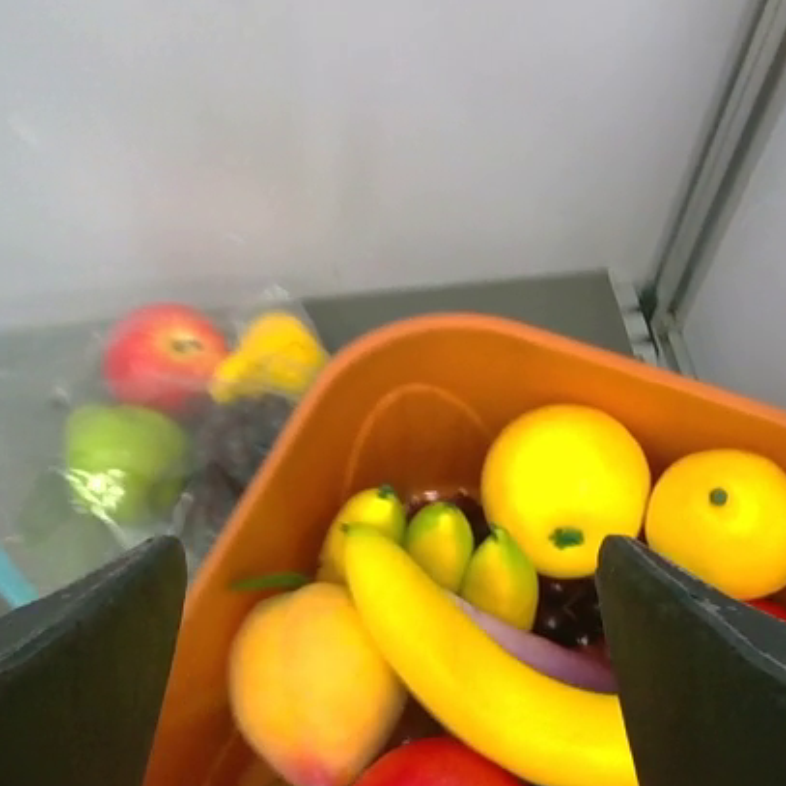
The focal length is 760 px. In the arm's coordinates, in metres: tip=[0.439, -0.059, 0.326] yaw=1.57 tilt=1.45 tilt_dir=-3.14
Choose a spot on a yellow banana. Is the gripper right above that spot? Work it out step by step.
Yellow banana: pixel (437, 532)
Going straight down, the gripper lands at: (405, 737)
Error right in the image ≈ 0.013 m
Error up in the image ≈ 0.080 m
Image right, in the arm's axes = (cos(yaw), sin(yaw)) = (cos(1.57), sin(1.57)) = (0.001, 1.000)
Image up, in the arm's axes = (-sin(yaw), cos(yaw)) = (-1.000, 0.001)
Move = error right * image right + error up * image up = 0.013 * (0.001, 1.000) + 0.080 * (-1.000, 0.001) = (-0.080, 0.013) m
Target = tip + move = (0.439, -0.059) + (-0.080, 0.013) = (0.359, -0.046) m
Length of the move = sqrt((-0.080)^2 + 0.013^2) = 0.081 m
Lined up (within 0.02 m)? 0.081 >= 0.02, so no
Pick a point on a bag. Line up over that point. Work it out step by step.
Bag: pixel (64, 443)
Going straight down, the gripper lands at: (405, 737)
Error right in the image ≈ -0.201 m
Error up in the image ≈ 0.179 m
Image right, in the arm's axes = (cos(yaw), sin(yaw)) = (cos(1.57), sin(1.57)) = (0.001, 1.000)
Image up, in the arm's axes = (-sin(yaw), cos(yaw)) = (-1.000, 0.001)
Move = error right * image right + error up * image up = -0.201 * (0.001, 1.000) + 0.179 * (-1.000, 0.001) = (-0.179, -0.201) m
Target = tip + move = (0.439, -0.059) + (-0.179, -0.201) = (0.260, -0.260) m
Length of the move = sqrt((-0.179)^2 + (-0.201)^2) = 0.269 m
Lined up to begin with (within 0.02 m)? 0.269 >= 0.02, so no
